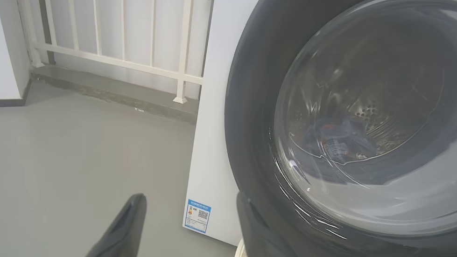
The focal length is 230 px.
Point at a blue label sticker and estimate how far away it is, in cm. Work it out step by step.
Pixel: (199, 211)
Opposite edges: (186, 213), (208, 219)
Span in pixels = sqrt((208 - 186)^2 + (219 - 213)^2) = 23 px
Real span: about 6.3 cm
Distance = focal length * real span / span in pixels = 230 * 6.3 / 23 = 63.0 cm
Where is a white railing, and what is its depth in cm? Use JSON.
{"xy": [37, 45], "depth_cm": 130.3}
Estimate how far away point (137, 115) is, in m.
1.271
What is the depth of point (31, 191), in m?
0.737
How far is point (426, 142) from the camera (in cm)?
38.6
